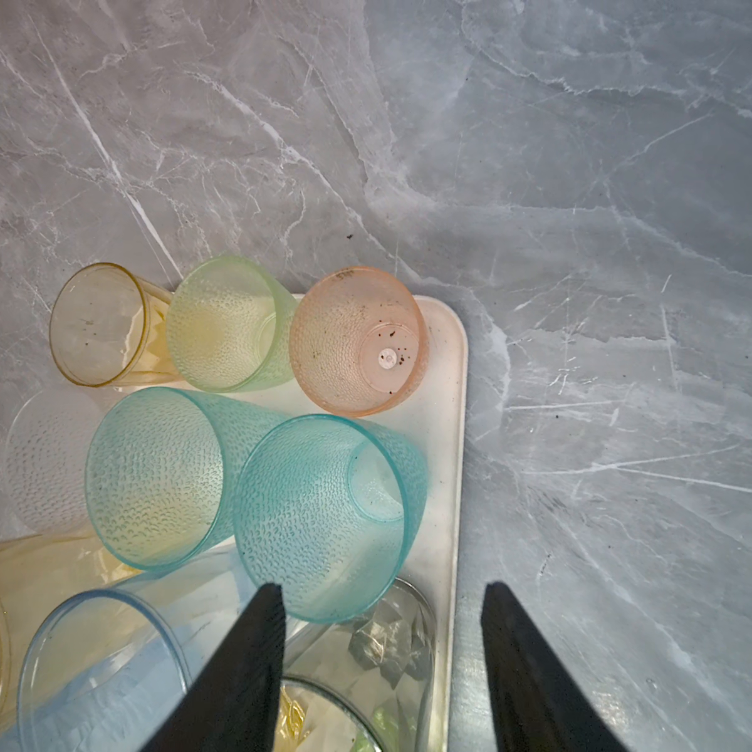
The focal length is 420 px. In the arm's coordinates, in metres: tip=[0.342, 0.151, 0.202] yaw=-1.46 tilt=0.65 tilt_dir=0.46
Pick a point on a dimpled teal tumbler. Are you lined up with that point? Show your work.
Dimpled teal tumbler: pixel (172, 445)
Spot straight below the gripper: (459, 488)
Offset right in the image ≈ -0.121 m
Offset up in the image ≈ 0.031 m
Image right, in the arm's axes = (cos(yaw), sin(yaw)) = (cos(-1.46), sin(-1.46)) = (0.111, -0.994)
Image up, in the arm's axes = (-sin(yaw), cos(yaw)) = (0.994, 0.111)
Move = offset right · image right + offset up · image up = -0.121 · (0.111, -0.994) + 0.031 · (0.994, 0.111) = (0.017, 0.124) m
Goal = tip + move = (0.342, 0.151) + (0.017, 0.124) = (0.359, 0.275) m
Distance to move = √(0.017² + 0.124²) = 0.125 m
Lined up (within 0.02 m)? 0.125 ≥ 0.02, so no
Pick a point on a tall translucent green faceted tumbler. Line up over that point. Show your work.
Tall translucent green faceted tumbler: pixel (230, 314)
Spot straight below the gripper: (459, 488)
Offset right in the image ≈ -0.117 m
Offset up in the image ≈ 0.097 m
Image right, in the arm's axes = (cos(yaw), sin(yaw)) = (cos(-1.46), sin(-1.46)) = (0.111, -0.994)
Image up, in the arm's axes = (-sin(yaw), cos(yaw)) = (0.994, 0.111)
Move = offset right · image right + offset up · image up = -0.117 · (0.111, -0.994) + 0.097 · (0.994, 0.111) = (0.083, 0.127) m
Goal = tip + move = (0.342, 0.151) + (0.083, 0.127) = (0.425, 0.278) m
Distance to move = √(0.083² + 0.127²) = 0.152 m
Lined up before the move (within 0.02 m)? 0.152 ≥ 0.02, so no
